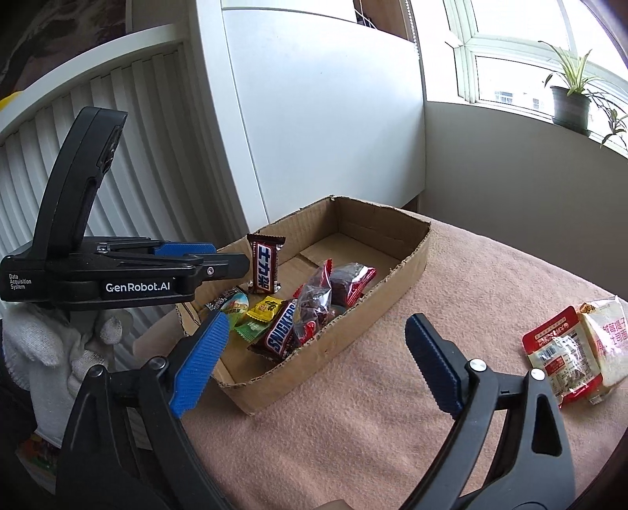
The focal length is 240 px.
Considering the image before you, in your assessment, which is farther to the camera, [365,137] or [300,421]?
[365,137]

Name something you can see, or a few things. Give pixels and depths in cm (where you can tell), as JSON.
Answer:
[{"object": "cardboard box", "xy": [397, 283], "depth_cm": 20.8}, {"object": "dark chocolate bar", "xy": [266, 269], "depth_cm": 24.7}, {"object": "packed sandwich", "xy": [607, 334]}, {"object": "black candy", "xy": [220, 302], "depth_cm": 25.4}, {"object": "red pouch", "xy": [561, 353]}, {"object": "yellow candy", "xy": [267, 308], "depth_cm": 22.5}]

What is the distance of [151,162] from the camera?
1.035 feet

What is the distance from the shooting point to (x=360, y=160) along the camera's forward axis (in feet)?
1.58

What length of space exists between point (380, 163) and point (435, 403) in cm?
51.4

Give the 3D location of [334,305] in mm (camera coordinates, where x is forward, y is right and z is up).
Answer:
(227, 18, -55)

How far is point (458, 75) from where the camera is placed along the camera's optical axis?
0.91m

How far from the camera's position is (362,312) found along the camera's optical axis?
185mm

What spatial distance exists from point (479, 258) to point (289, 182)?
12.00 inches

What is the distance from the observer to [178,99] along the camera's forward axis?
0.975 ft

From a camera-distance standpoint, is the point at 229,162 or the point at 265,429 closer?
the point at 265,429

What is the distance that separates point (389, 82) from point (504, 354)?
59.1 centimetres

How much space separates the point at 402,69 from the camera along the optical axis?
0.49 metres

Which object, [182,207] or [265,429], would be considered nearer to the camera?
[265,429]

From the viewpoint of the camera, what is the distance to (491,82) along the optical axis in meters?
0.84

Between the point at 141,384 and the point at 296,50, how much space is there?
1.399 feet

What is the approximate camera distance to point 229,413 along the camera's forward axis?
16.0 cm

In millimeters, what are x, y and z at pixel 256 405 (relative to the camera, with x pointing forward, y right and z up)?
(152, -45, -120)
